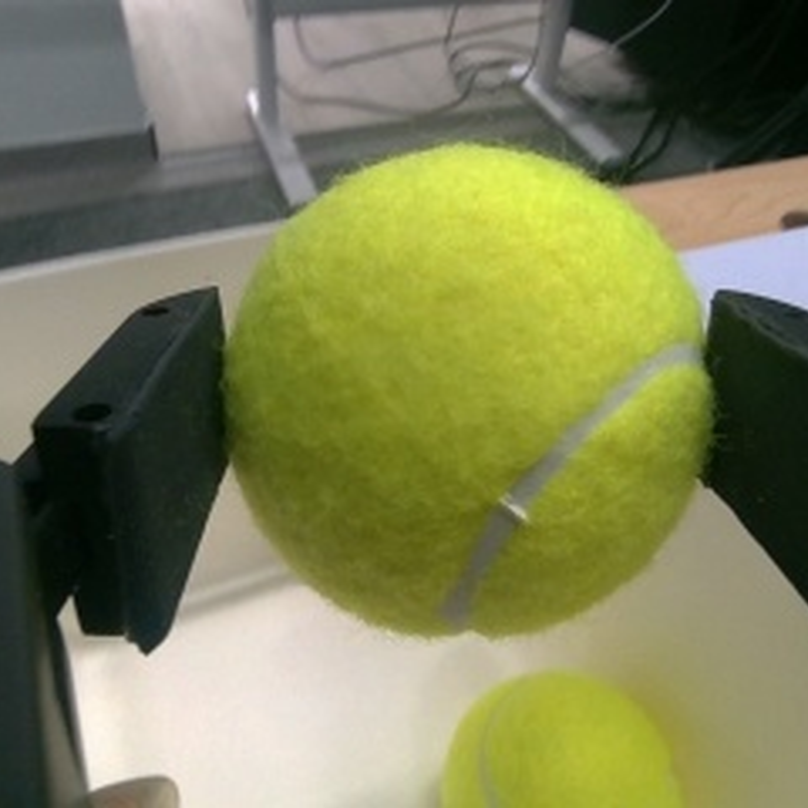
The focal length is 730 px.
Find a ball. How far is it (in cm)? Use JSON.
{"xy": [469, 388], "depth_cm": 8.5}
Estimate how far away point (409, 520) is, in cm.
8.9
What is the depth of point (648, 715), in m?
0.210
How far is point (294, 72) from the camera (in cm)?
200.1
